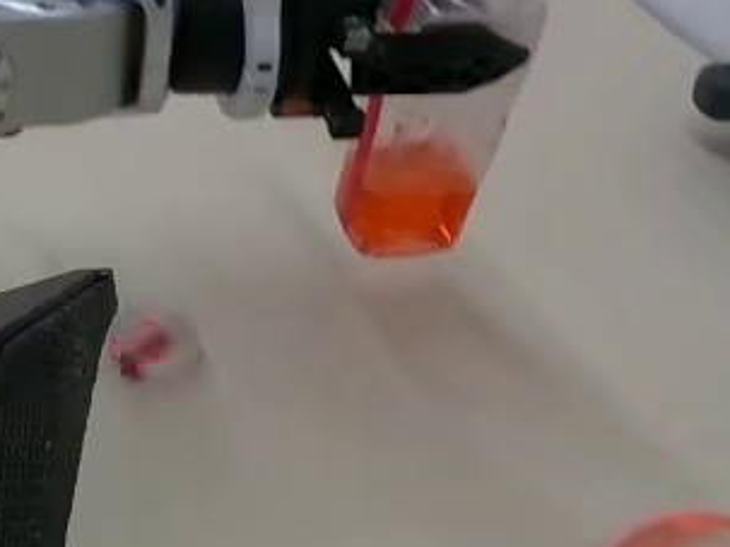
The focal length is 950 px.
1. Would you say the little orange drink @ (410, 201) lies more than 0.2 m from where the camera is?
yes
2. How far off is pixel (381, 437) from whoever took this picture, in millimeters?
Looks like 409 mm.
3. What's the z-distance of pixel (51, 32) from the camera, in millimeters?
It's about 295 mm away.
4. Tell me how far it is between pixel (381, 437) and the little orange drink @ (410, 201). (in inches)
Around 4.0 in, point to point.
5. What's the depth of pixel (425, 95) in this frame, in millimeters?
It's 354 mm away.
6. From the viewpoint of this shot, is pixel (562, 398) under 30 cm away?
no
